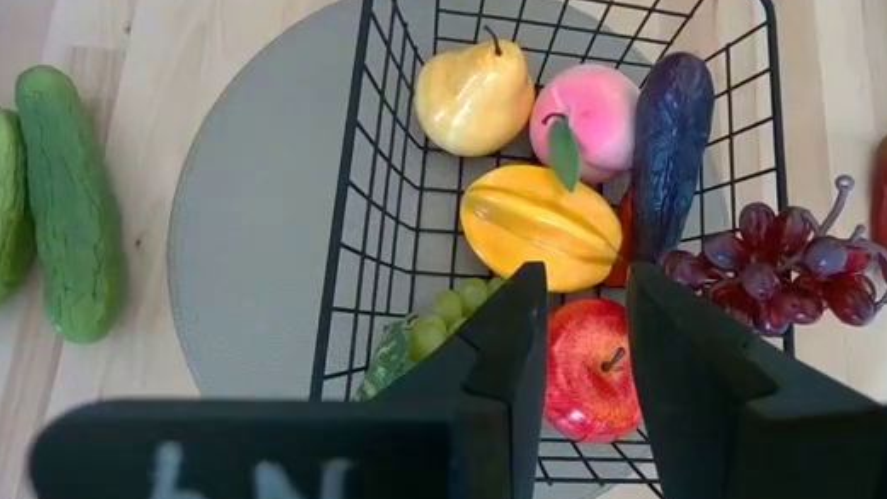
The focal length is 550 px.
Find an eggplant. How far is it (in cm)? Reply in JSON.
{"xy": [673, 116], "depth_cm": 31.4}
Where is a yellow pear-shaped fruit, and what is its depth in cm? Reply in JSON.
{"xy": [477, 87], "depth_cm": 32.5}
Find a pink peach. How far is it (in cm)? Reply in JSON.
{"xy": [589, 92], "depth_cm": 34.1}
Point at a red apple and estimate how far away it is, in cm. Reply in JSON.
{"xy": [589, 402], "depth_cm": 29.3}
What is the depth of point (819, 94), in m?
0.453
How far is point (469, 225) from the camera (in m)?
0.340
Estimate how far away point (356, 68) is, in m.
0.261
